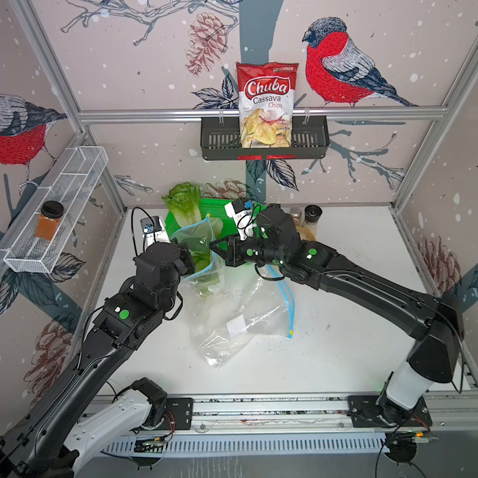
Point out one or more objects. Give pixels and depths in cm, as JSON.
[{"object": "black cap pepper grinder", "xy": [313, 212], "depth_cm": 105.4}]
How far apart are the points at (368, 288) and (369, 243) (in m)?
0.680
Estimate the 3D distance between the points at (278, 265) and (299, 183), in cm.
70.5
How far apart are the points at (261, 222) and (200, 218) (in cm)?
59.8
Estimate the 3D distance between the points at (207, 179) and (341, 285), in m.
0.825
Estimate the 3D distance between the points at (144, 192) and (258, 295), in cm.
67.5
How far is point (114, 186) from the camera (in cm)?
118.2
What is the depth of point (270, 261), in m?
0.599
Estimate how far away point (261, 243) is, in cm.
57.3
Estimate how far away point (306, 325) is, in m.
0.904
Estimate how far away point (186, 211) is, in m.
1.043
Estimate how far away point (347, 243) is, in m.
1.113
